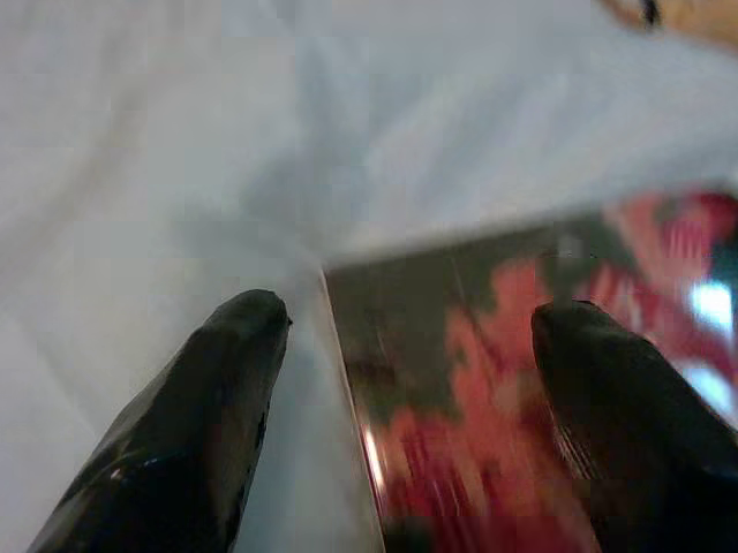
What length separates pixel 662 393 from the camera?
0.206 feet

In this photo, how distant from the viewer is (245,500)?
0.259 feet

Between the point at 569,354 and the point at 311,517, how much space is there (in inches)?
2.89

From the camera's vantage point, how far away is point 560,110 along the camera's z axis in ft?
0.69

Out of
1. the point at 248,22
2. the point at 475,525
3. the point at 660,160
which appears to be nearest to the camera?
the point at 475,525

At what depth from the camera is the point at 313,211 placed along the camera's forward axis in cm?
17.8

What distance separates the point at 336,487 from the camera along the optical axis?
4.63 inches

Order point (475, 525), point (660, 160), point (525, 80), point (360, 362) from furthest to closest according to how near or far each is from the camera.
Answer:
point (525, 80)
point (660, 160)
point (360, 362)
point (475, 525)

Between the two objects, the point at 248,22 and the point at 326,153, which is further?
the point at 248,22

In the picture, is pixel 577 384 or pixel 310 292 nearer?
pixel 577 384

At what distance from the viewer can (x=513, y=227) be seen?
0.17 meters

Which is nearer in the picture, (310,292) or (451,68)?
(310,292)

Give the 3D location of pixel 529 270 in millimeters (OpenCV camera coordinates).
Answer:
(53, -3, 158)

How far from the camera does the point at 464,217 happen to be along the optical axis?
6.84 inches

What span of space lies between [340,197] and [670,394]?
13.9 cm

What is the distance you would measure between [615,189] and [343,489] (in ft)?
0.48

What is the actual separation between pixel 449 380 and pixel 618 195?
4.03 inches

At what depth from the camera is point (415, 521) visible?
0.372 ft

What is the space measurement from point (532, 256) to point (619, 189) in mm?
50

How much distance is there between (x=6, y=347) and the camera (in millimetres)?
144

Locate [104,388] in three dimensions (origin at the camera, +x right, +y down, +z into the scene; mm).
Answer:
(-76, 31, 132)

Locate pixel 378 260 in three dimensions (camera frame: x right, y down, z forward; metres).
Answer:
(0.002, -0.006, 0.162)

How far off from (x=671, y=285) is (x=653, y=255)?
1.3 cm
